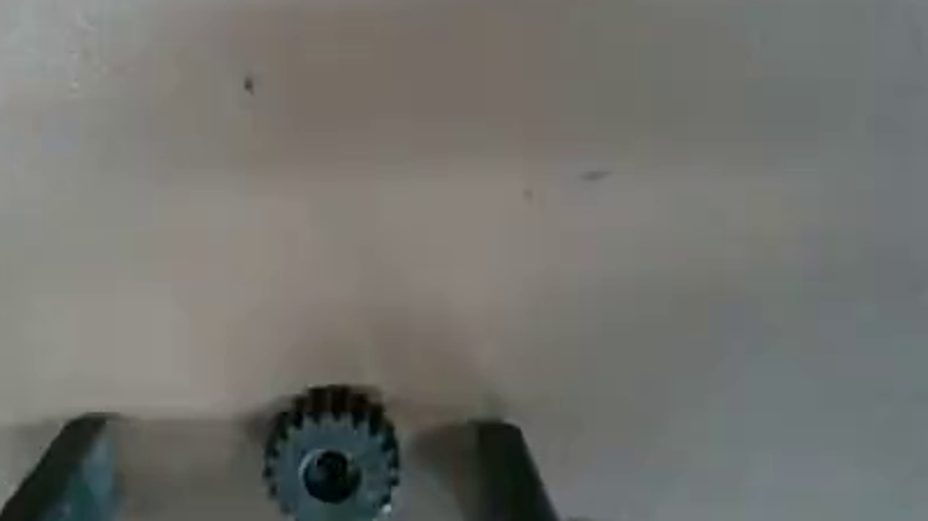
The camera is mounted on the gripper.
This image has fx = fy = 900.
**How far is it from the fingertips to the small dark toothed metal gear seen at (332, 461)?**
Around 1.2 cm

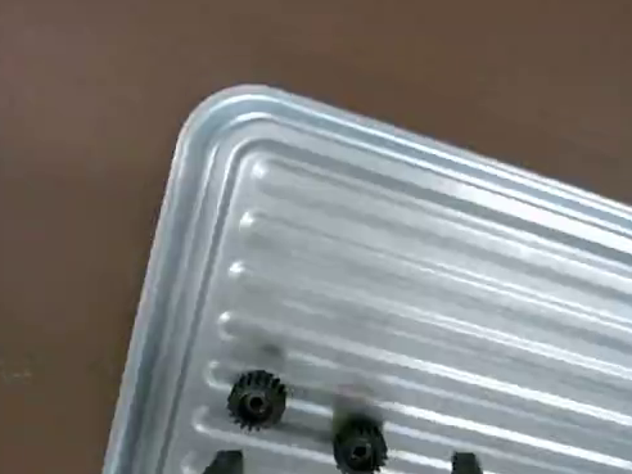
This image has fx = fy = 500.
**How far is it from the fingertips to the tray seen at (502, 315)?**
Around 8.9 cm

